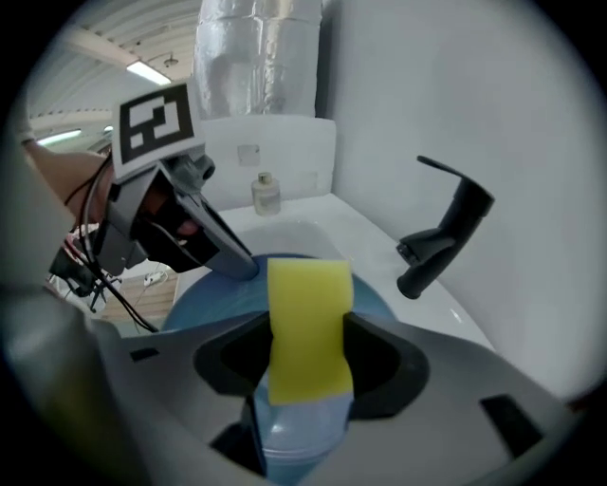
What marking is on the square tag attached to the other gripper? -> It has a blocky black and white pattern, like a fiducial marker.
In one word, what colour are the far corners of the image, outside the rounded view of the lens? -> Black
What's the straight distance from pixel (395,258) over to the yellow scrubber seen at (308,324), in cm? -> Roughly 23.5cm in a straight line.
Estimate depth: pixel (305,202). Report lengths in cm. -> Depth: 41.3cm.
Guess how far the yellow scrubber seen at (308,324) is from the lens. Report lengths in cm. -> About 8.1cm.
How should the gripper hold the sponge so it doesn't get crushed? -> Squeeze it gently from both sides, because it is soft and compresses easily.
